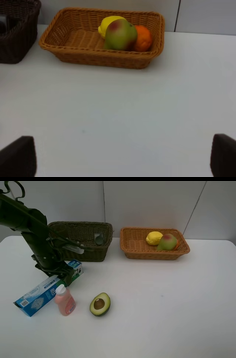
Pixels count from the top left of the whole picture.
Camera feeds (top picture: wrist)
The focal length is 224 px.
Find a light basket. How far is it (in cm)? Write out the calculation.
Pixel: (100, 59)
Edge pixels: (42, 34), (164, 41)
Apparent size = sqrt((164 - 42)**2 + (41 - 34)**2) = 122 px
Physical size ~ 30.3 cm
Depth = focal length * physical size / apparent size = 224 * 30.3 / 122 = 55.6 cm
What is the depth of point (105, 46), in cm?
58.8
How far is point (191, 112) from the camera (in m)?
0.479
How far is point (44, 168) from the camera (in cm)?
39.8
